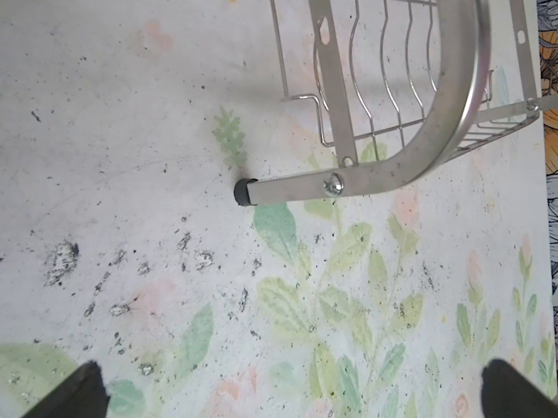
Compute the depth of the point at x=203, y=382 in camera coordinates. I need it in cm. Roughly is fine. 22cm.
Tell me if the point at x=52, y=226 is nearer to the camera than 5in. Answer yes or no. No.
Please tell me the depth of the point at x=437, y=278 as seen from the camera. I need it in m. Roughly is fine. 0.39m.
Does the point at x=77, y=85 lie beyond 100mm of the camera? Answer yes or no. Yes.
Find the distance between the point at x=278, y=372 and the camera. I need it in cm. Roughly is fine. 26cm.
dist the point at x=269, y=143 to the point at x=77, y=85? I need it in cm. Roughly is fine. 11cm.
